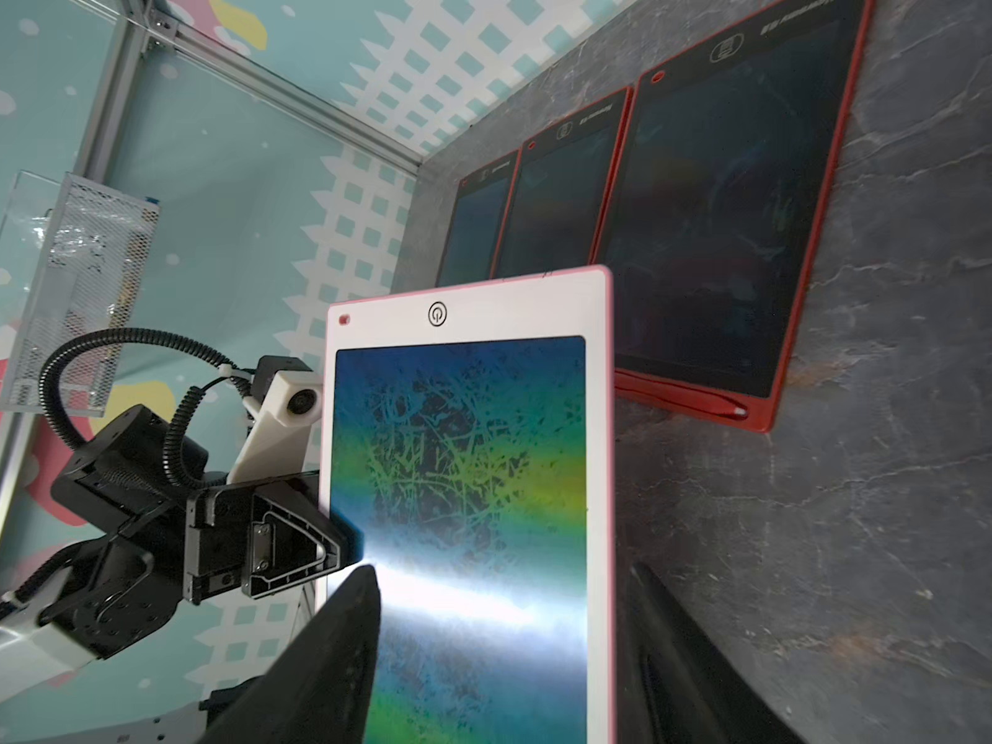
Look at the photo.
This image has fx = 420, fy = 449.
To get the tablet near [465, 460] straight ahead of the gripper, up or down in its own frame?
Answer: Move down.
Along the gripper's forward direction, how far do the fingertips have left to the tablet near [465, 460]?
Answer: Around 4.1 in forward.
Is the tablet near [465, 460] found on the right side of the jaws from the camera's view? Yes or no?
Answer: no
